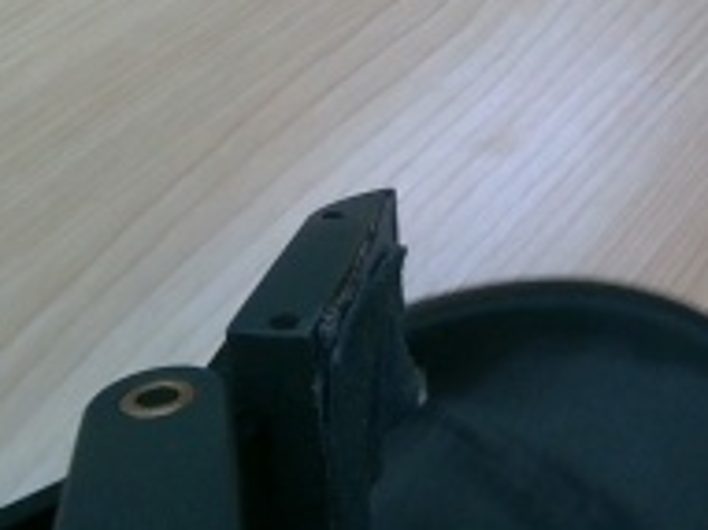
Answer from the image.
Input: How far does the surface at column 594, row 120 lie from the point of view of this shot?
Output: 20.2 cm.
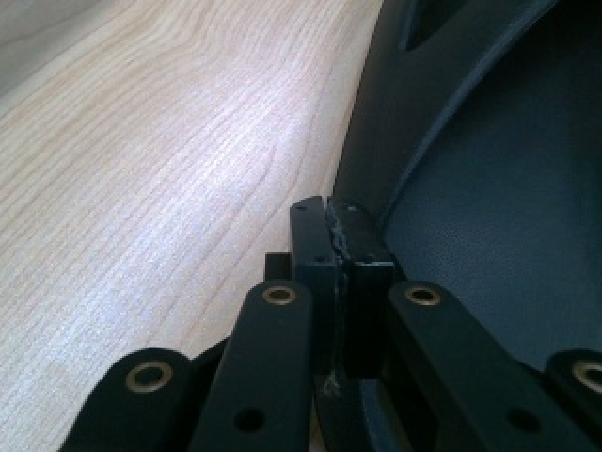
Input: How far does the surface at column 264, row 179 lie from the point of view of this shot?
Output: 13.4 cm.
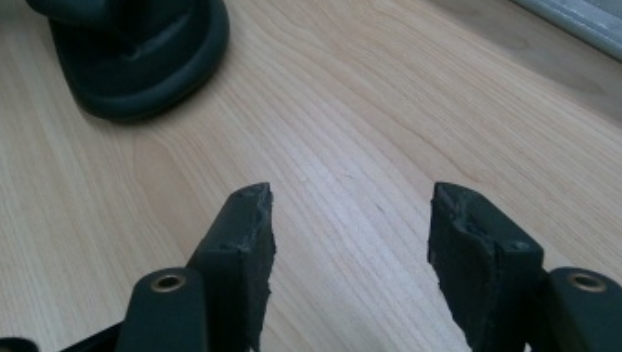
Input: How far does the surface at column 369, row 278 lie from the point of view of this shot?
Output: 17.5 cm.
